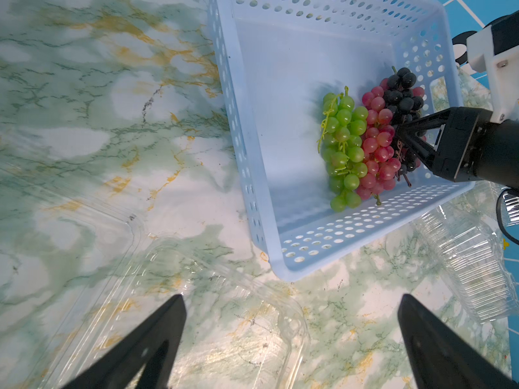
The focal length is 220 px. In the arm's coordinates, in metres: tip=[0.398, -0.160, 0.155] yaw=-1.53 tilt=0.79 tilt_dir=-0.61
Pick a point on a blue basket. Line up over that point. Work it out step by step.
Blue basket: pixel (293, 49)
Spot straight below the gripper: (213, 255)
Gap right in the picture ≈ 0.085 m
Gap up in the picture ≈ 0.229 m
Picture right, in the arm's axes = (cos(yaw), sin(yaw)) = (cos(-1.53), sin(-1.53)) = (0.041, -0.999)
Picture up, in the arm's axes = (-sin(yaw), cos(yaw)) = (0.999, 0.041)
Move = gap right × picture right + gap up × picture up = 0.085 × (0.041, -0.999) + 0.229 × (0.999, 0.041) = (0.232, -0.076) m
New position = tip + move = (0.398, -0.160) + (0.232, -0.076) = (0.630, -0.236) m
Distance to move = √(0.232² + (-0.076)²) = 0.244 m
Already lined up (within 0.02 m)? 0.244 ≥ 0.02, so no
